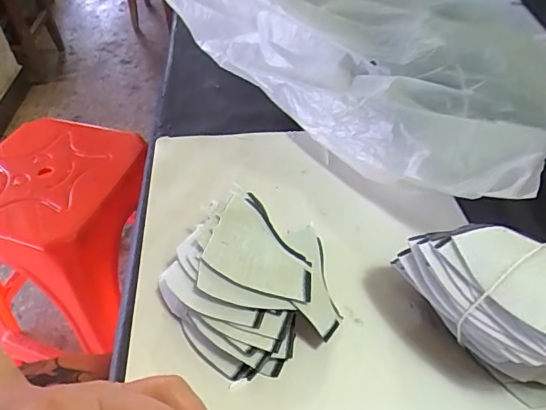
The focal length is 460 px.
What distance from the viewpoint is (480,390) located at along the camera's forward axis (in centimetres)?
29.3

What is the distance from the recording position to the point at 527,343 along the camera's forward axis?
0.244 meters

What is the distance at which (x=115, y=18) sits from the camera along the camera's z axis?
7.918ft

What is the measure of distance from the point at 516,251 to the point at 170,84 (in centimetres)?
40.6

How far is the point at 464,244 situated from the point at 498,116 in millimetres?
136

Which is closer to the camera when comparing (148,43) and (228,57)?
(228,57)

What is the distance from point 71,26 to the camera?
2485 millimetres

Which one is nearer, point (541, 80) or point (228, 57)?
point (541, 80)

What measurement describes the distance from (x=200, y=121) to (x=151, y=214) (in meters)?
0.131

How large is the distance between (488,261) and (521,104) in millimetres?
159

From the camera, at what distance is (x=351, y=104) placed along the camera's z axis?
388 mm

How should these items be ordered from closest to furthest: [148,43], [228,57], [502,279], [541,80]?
[502,279]
[541,80]
[228,57]
[148,43]

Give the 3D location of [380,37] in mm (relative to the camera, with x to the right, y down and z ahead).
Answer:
(99, -156, 430)

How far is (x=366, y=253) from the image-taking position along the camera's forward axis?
0.364 metres

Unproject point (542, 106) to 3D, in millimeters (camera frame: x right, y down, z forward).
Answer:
(199, -74, 359)

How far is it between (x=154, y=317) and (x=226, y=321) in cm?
6.5

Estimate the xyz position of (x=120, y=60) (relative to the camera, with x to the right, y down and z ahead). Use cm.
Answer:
(-70.7, -66.8, 203.3)

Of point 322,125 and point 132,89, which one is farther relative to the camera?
point 132,89

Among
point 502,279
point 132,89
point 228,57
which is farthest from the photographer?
point 132,89

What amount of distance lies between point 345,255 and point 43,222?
557 mm

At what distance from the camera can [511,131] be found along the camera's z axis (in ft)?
1.126

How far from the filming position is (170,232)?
37.2cm

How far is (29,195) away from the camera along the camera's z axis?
0.757 meters
